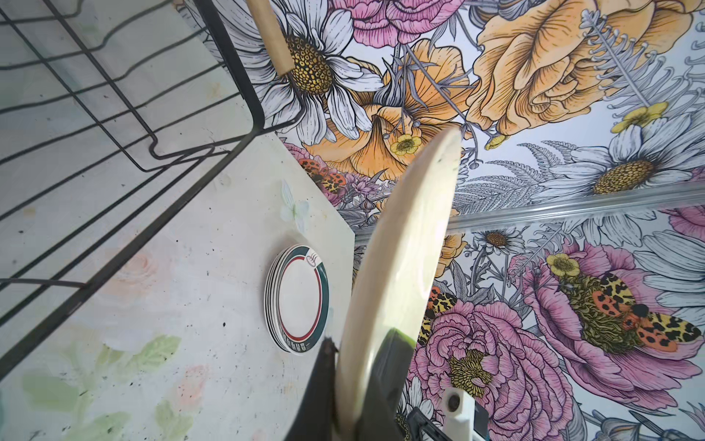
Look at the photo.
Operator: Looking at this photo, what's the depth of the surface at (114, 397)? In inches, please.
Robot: The surface at (114, 397) is at a depth of 9.2 in.
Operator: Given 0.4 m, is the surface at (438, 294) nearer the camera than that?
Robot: no
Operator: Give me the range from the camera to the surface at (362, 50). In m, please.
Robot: The depth of the surface at (362, 50) is 0.388 m.
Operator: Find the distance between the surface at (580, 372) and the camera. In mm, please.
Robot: The range from the camera to the surface at (580, 372) is 527 mm.
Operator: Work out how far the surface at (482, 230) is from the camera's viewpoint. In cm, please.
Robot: The range from the camera to the surface at (482, 230) is 74.1 cm.
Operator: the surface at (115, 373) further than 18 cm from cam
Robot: yes
